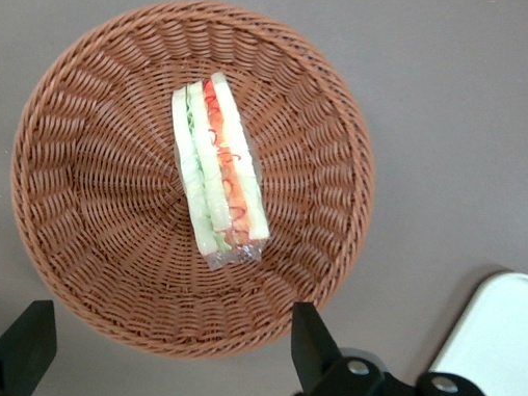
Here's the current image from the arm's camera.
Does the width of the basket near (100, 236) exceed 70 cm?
No
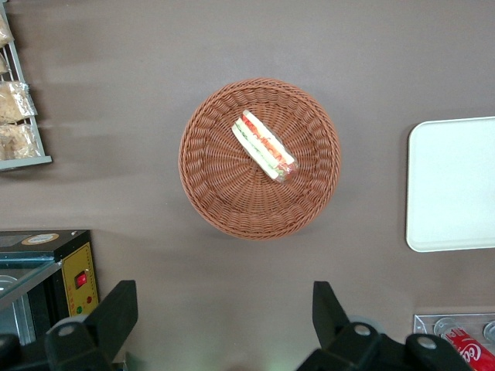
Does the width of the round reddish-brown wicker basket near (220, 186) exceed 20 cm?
Yes
